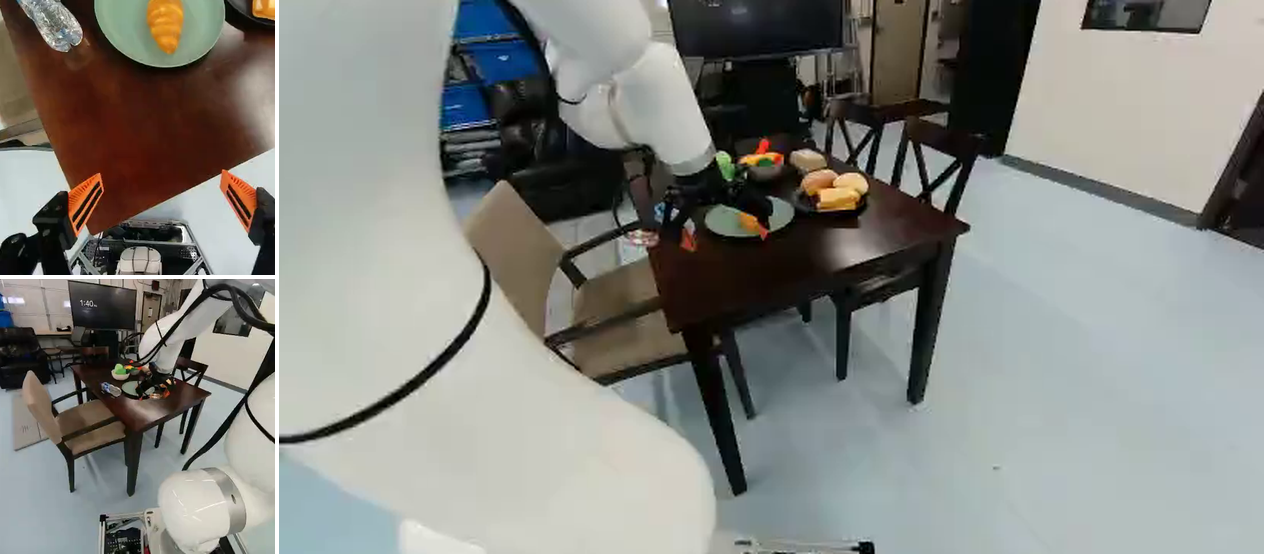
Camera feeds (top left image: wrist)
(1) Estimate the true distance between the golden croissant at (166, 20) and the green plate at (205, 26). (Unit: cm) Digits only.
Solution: 9.3
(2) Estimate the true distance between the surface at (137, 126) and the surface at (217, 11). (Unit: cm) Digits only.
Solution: 28.8
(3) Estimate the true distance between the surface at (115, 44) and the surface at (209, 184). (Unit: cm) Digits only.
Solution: 96.9
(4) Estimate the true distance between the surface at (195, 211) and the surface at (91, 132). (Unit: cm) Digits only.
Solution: 93.6
